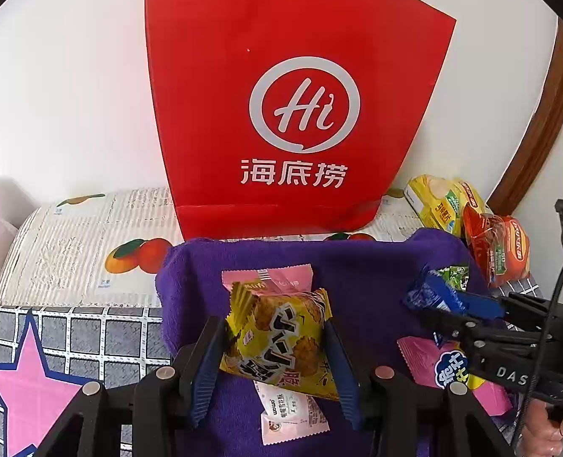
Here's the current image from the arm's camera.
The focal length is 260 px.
the spot at (109,114) distance from viewpoint - 242 millimeters
the spot at (379,421) depth from viewpoint - 56 millimeters
the spot at (441,95)–the yellow snack packet at (282,335) distance - 405 millimeters
camera depth of the yellow snack packet at (282,335) - 102 millimeters
the purple towel at (362,268)/the spot at (95,356) farther from lens - the purple towel at (362,268)
farther one between the spot at (108,303) and the spot at (352,227) - the spot at (352,227)
measured depth of the spot at (246,69) - 151 millimeters
the spot at (441,95) observed depth - 302 millimeters
